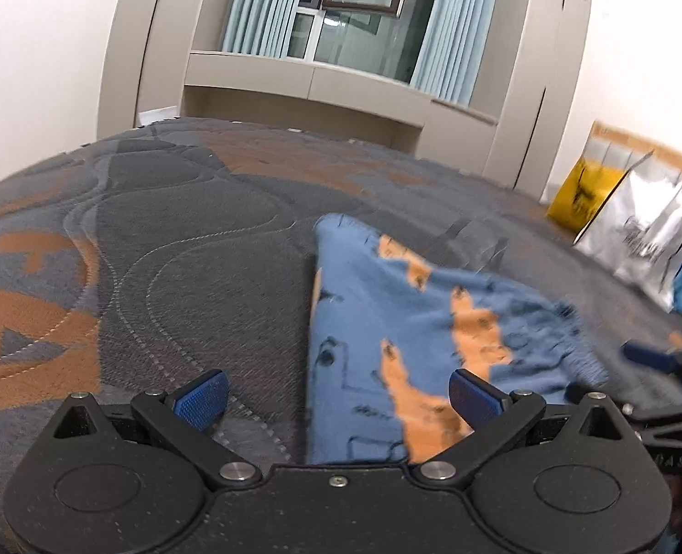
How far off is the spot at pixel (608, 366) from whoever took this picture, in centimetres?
25.3 centimetres or so.
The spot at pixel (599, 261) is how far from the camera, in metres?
0.681 metres from the camera.
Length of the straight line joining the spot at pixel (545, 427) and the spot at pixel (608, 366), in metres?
I get 0.272 metres.
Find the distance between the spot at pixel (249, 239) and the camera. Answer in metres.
Estimated at 0.305 metres.
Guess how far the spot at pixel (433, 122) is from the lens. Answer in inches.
The spot at pixel (433, 122) sits about 68.6 inches away.
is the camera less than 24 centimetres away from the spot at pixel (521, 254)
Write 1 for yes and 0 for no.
0
